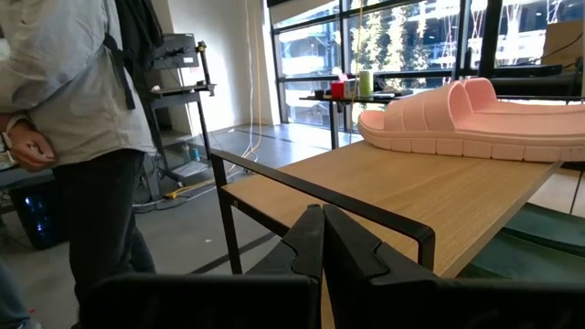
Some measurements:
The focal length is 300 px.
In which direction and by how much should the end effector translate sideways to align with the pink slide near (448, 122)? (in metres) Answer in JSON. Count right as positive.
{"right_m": 0.133}
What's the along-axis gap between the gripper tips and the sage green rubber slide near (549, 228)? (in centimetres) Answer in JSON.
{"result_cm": 22.5}
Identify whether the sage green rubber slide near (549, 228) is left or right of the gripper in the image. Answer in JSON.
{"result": "right"}
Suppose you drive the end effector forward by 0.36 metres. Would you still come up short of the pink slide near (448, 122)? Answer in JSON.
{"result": false}
